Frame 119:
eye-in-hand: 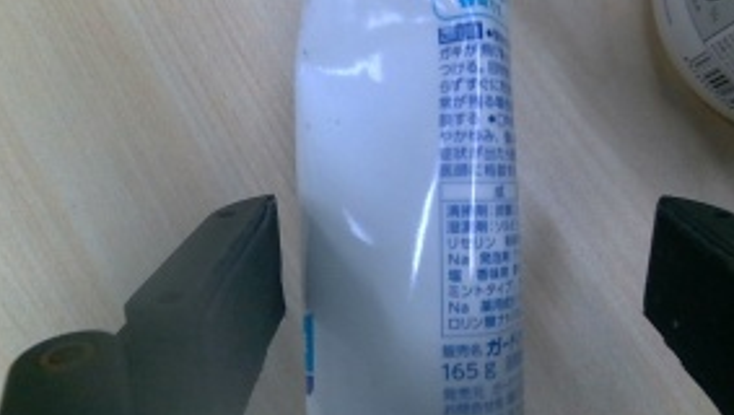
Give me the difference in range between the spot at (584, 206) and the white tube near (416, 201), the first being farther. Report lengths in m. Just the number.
0.042
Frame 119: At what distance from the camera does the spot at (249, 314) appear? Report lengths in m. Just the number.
0.082
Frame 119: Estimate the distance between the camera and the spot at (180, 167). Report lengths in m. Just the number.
0.132
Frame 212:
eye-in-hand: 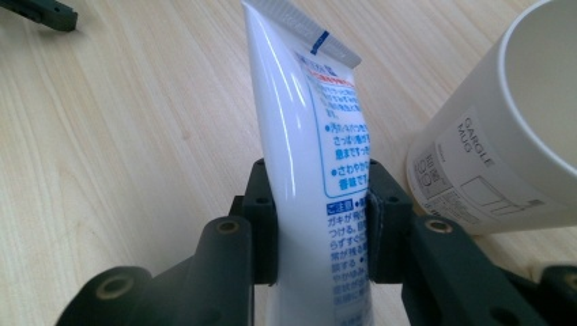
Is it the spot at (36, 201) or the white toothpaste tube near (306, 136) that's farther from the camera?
spot at (36, 201)
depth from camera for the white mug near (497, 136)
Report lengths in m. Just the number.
0.093
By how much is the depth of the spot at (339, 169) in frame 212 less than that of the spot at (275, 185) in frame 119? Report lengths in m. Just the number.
0.053
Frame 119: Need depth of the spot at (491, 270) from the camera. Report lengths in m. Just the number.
0.088
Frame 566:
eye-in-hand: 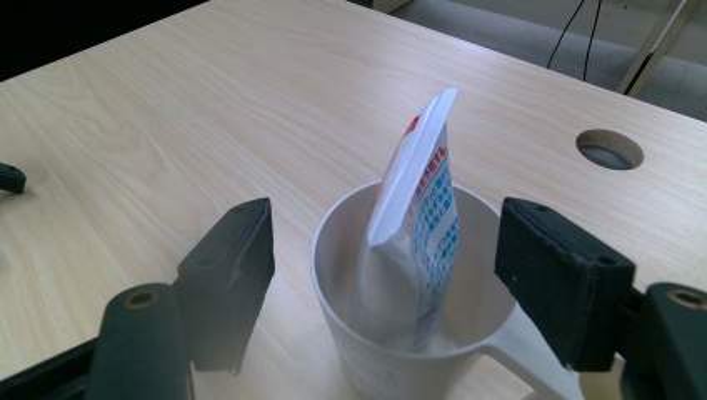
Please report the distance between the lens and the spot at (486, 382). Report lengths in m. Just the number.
0.189
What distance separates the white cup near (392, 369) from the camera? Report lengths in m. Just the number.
0.120
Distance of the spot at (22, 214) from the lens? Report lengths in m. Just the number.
0.288
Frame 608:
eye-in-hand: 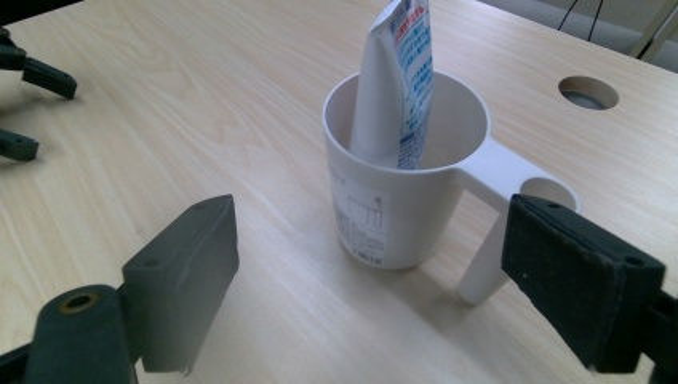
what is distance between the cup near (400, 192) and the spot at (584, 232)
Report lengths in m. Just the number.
0.079
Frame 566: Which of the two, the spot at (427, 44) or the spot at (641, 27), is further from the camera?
spot at (641, 27)
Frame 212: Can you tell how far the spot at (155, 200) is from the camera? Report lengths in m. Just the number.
0.181
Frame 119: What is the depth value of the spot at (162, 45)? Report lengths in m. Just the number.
0.134
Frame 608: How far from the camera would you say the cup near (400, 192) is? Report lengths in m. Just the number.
0.148
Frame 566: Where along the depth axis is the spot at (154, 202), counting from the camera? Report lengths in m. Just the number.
0.285
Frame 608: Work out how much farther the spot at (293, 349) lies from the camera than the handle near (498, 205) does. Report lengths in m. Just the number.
0.058
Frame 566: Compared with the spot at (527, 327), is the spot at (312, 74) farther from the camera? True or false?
True.
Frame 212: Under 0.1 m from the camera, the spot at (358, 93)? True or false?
False.
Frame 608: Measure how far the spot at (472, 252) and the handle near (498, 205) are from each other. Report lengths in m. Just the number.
0.102
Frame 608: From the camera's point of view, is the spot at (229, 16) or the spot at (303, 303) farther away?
spot at (229, 16)
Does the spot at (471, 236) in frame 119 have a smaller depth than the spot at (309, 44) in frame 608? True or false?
True.
